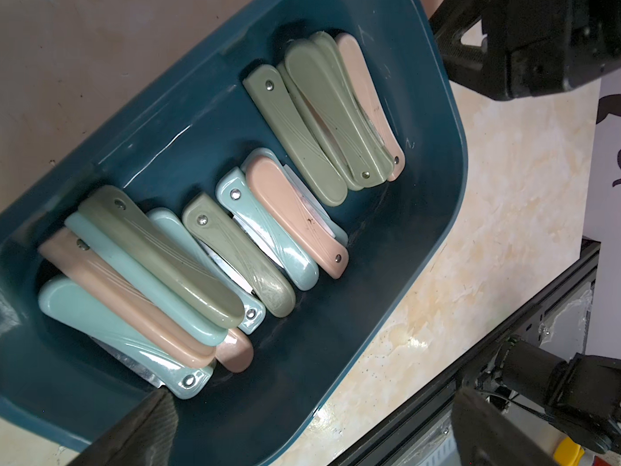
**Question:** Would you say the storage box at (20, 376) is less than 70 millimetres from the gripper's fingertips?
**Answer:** Nope

